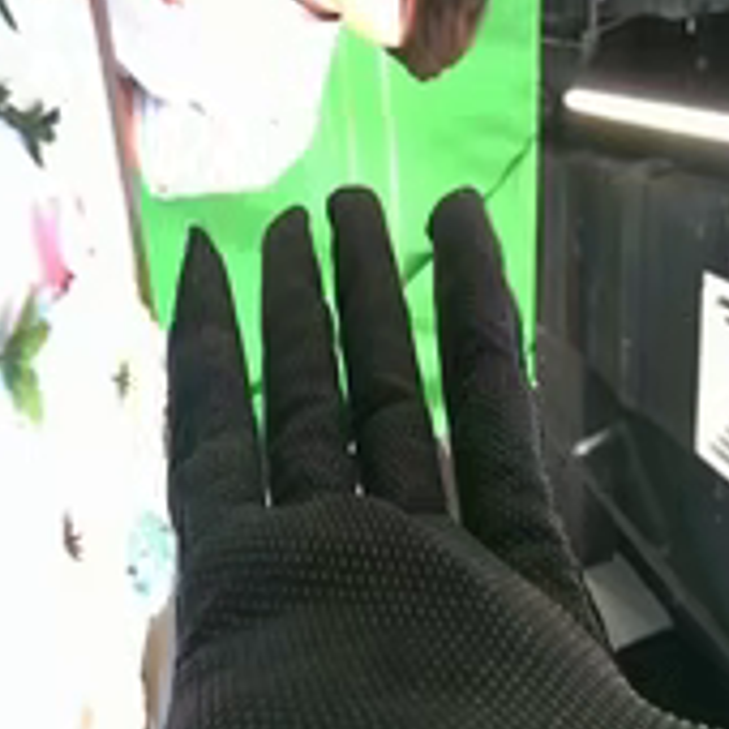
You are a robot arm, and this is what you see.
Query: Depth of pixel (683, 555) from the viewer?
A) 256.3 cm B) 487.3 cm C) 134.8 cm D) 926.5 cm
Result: A) 256.3 cm
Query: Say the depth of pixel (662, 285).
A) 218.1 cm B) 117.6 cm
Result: A) 218.1 cm
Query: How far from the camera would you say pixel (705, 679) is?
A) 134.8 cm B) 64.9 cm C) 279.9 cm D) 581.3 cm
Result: C) 279.9 cm
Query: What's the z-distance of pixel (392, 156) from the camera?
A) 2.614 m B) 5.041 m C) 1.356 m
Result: C) 1.356 m
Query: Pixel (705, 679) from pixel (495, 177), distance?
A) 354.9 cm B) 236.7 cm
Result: B) 236.7 cm
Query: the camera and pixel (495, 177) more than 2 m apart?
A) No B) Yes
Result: A) No
